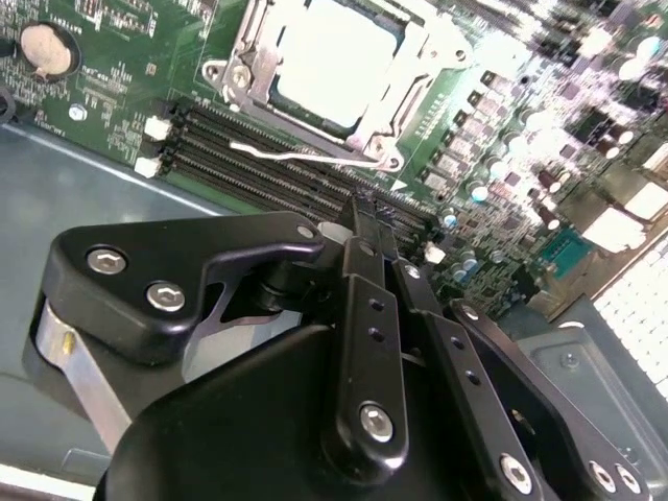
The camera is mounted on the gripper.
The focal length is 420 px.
Which is further off, pixel [413, 231] or pixel [351, 31]? Reply in plain English.
Answer: Pixel [413, 231] is farther.
Which is further off, pixel [349, 64] or pixel [279, 401]? Reply in plain English.
Answer: Pixel [349, 64] is farther.
Which is further off, pixel [395, 411] or pixel [350, 116]? Reply in plain English.
Answer: Pixel [350, 116] is farther.
Please compute the straight-line distance between pixel [279, 401] and pixel [395, 411]. Reply in plain English.
Answer: 19 mm or so.
Depth to pixel [97, 64], please. Reply in plain English.
Answer: Pixel [97, 64] sits about 183 mm away.
